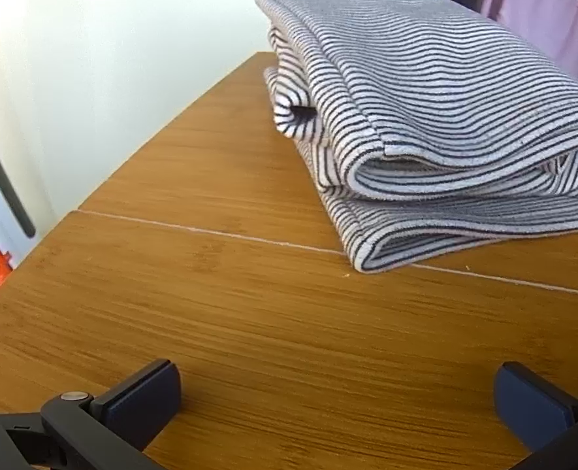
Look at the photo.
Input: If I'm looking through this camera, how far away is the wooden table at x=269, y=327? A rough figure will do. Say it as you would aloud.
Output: Eighteen centimetres
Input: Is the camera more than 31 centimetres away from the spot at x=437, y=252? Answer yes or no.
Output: No
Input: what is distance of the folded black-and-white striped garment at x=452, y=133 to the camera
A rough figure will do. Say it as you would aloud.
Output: Nineteen centimetres
